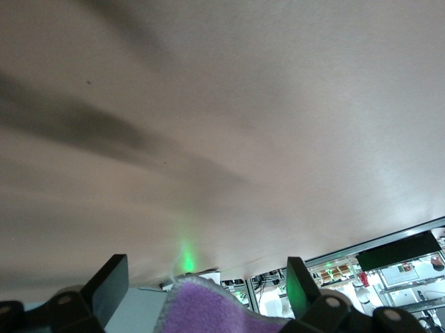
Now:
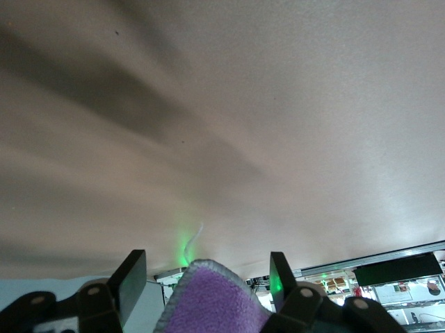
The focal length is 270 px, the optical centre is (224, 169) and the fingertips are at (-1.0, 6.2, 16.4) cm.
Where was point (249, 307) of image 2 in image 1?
[233, 312]
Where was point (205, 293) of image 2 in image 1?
[191, 305]
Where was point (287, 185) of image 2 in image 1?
[273, 188]
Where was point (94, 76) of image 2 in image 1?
[72, 119]
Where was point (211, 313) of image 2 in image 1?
[197, 323]
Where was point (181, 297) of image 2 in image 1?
[169, 311]
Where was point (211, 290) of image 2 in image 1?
[196, 302]
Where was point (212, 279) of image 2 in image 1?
[196, 292]
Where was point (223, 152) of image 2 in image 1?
[205, 167]
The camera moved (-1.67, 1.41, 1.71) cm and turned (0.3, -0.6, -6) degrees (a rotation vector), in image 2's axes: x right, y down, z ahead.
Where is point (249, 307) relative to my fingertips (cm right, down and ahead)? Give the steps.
Same point in image 1: (233, 312)
Lens distortion: small
With the camera's turn undone = (233, 312) rotated by (-0.3, 0.6, 6) degrees = (221, 314)
Shift in x = 221 − 249 = -28 px
Pixels from centre = 221 − 224 = -3 px
Depth = (focal length × move right − pixels from centre × move ahead) / shift = (270 × (-1.67) − (-3) × 1.71) / (-28) = (-450.9 − (-5.13)) / (-28) = -445.77 / (-28) = 15.9 cm
Right of the camera = (x − centre x) × depth / focal length = (249 − 224) × 15.9 / 270 = 1.5 cm
Down from the camera = (y − centre y) × depth / focal length = (307 − 169) × 15.9 / 270 = 8.1 cm
From the fingertips = (right, down, depth) − fingertips = (1.5, 8.1, 15.9) − (-1.0, 6.2, 16.4) = (2.5, 1.9, -0.5) cm
Would the fingertips close on that exact spot? no
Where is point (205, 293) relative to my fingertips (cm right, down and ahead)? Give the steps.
Same point in image 1: (191, 305)
Lens distortion: small
With the camera's turn undone = (191, 305) rotated by (-0.3, 0.6, 6) degrees = (180, 303)
Shift in x = 180 − 205 = -25 px
Pixels from centre = 180 − 224 = -44 px
Depth = (focal length × move right − pixels from centre × move ahead) / shift = (270 × (-1.67) − (-44) × 1.71) / (-25) = (-450.9 − (-75.24)) / (-25) = -375.66 / (-25) = 15.0 cm
Right of the camera = (x − centre x) × depth / focal length = (205 − 224) × 15.0 / 270 = -1.1 cm
Down from the camera = (y − centre y) × depth / focal length = (293 − 169) × 15.0 / 270 = 6.9 cm
From the fingertips = (right, down, depth) − fingertips = (-1.1, 6.9, 15.0) − (-1.0, 6.2, 16.4) = (-0.1, 0.7, -1.4) cm
Would the fingertips close on that exact spot? yes
